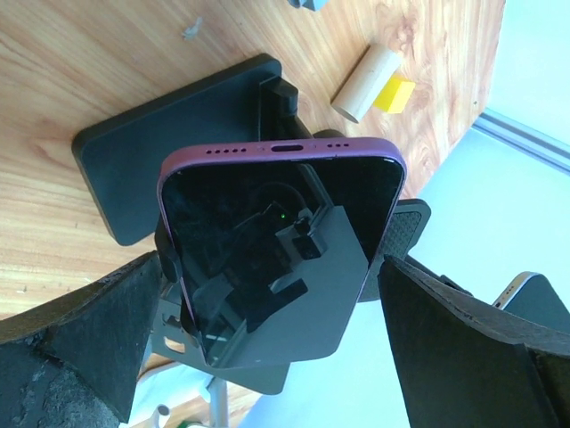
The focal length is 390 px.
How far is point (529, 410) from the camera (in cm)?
6.4
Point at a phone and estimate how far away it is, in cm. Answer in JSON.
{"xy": [278, 207], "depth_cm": 11.8}
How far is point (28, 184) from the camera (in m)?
0.154
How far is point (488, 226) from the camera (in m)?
0.626
